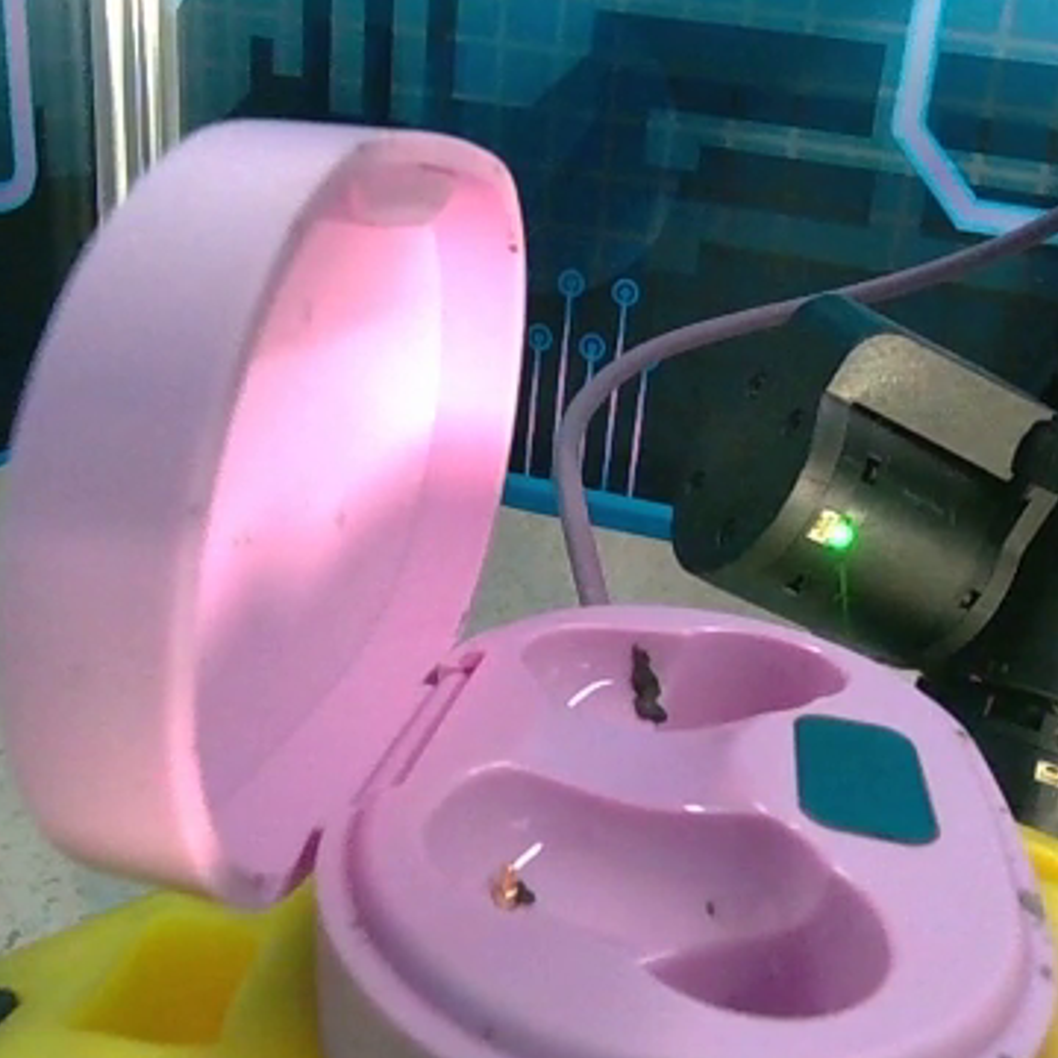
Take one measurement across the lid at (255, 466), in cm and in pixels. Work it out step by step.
Actual size: about 3.5 cm
Endpoints: (153, 879), (341, 126)
Apparent size = sqrt((341 - 153)^2 + (879 - 126)^2) = 776 px
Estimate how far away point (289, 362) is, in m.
0.07
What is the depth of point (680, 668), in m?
0.09
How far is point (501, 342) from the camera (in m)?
0.09
